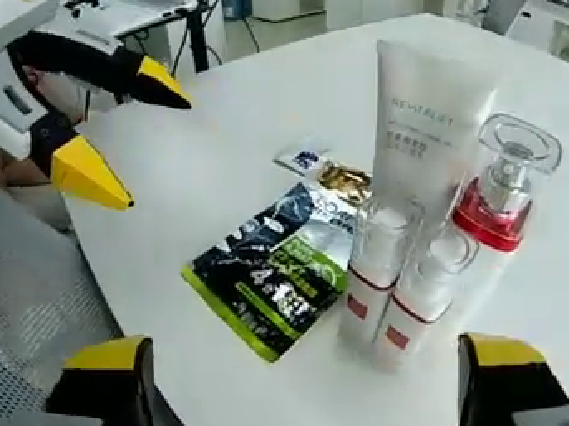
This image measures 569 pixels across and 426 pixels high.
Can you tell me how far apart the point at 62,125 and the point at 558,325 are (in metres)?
0.372

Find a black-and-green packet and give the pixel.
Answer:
(276, 266)

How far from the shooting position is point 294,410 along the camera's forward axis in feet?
0.655

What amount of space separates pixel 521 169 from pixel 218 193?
28.6 cm

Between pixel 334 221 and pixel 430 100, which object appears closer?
pixel 430 100

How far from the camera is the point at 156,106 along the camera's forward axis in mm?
509

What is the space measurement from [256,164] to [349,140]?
0.119 meters

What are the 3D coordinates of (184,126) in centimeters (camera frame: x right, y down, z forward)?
(-13.8, -11.6, 45.6)

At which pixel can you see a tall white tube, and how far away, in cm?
[425,145], 15.2 cm

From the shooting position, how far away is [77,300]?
0.850 feet

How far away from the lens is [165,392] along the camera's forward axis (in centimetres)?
21.0

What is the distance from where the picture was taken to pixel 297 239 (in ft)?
0.990

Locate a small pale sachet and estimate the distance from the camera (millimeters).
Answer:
(304, 159), 388 millimeters

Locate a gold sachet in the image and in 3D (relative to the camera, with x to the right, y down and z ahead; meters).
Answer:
(342, 183), at (0.059, -0.030, 0.355)

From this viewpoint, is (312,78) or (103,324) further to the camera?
(312,78)

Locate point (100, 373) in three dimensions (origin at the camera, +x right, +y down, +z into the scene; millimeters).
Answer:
(-54, 48, 84)

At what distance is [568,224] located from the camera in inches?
11.30

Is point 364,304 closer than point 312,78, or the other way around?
point 364,304

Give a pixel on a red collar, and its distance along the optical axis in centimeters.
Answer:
[498, 194], 13.3 centimeters

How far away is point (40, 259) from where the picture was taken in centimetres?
25.1

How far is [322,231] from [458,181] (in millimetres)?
168

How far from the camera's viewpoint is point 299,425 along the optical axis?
0.192 m
